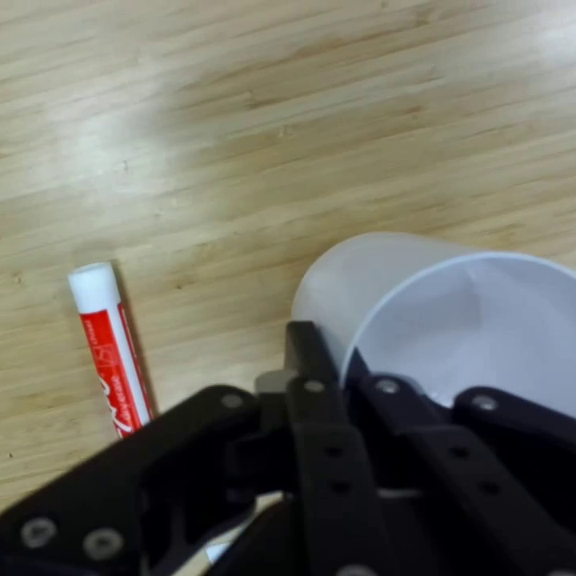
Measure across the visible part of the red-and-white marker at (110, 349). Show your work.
Real size ~ 1.7 cm
Edges: (92, 355), (132, 343)
Apparent size = sqrt((132 - 92)**2 + (355 - 343)**2) = 42 px
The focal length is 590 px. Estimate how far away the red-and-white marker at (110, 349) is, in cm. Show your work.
Depth = focal length * real size / apparent size = 590 * 1.7 / 42 = 23.9 cm
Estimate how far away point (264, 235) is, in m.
0.249
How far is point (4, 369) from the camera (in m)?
0.267
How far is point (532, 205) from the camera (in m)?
0.242
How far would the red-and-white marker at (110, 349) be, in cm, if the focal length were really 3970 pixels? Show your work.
Depth = focal length * real size / apparent size = 3970 * 1.7 / 42 = 160.7 cm
